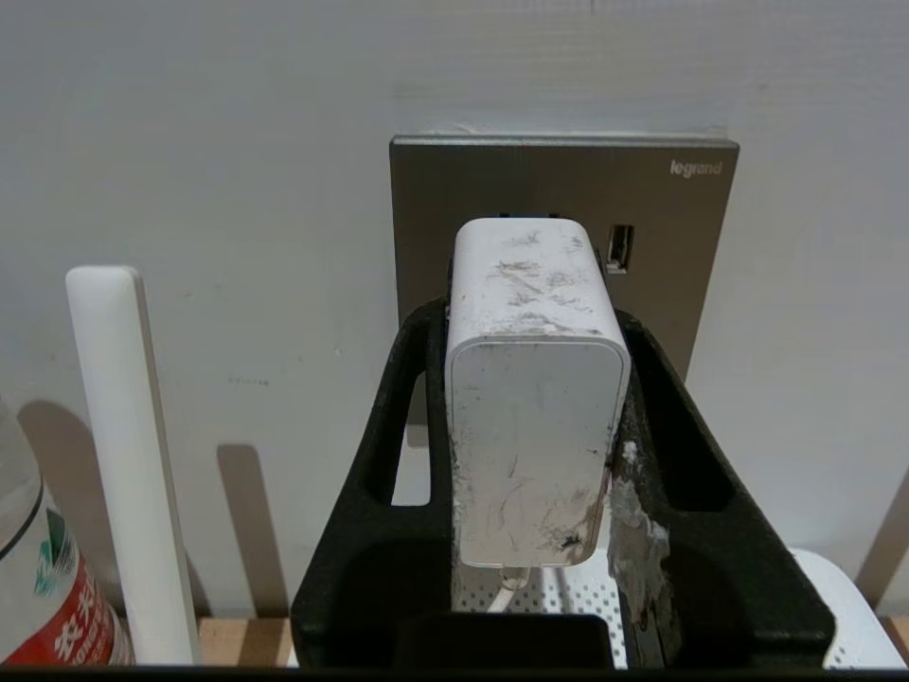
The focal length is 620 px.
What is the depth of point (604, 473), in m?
0.110
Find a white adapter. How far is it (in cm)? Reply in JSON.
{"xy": [539, 356], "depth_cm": 9.6}
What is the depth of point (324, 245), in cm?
17.6
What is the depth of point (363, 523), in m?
0.080
